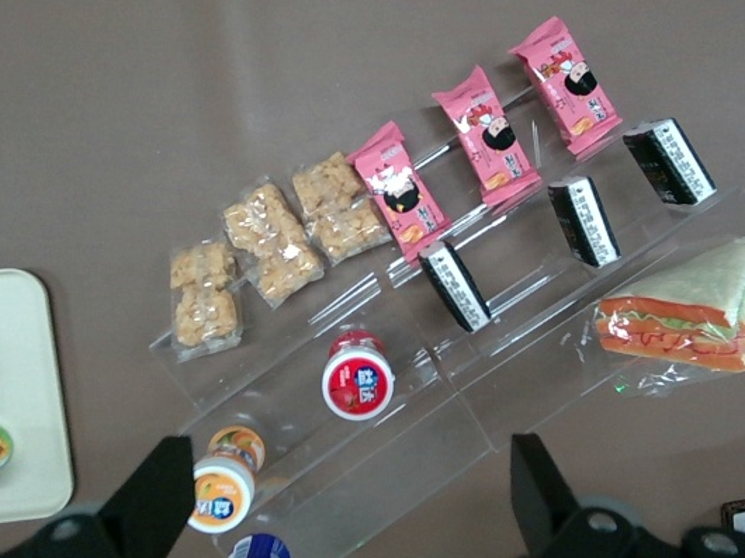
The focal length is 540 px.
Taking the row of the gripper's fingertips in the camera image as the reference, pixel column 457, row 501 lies below it.
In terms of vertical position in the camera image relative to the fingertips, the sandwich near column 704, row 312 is further up.
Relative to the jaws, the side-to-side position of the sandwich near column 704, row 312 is 0.213m to the right.
